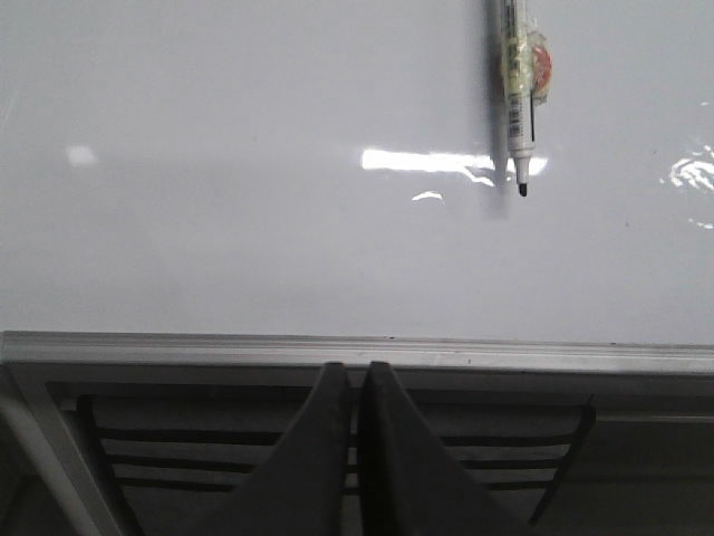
Q1. Where is the marker located at column 517, row 47 left-right relative to the gripper fingers, and how far? Answer in a sentence.
A1. Centering the tool tip on the marker located at column 517, row 47 calls for a sideways translation of 8.9 centimetres right.

Q2. Teleop check — nudging the hand 28 centimetres forward, would it still be short of the marker located at column 517, row 47?
A2. Nope

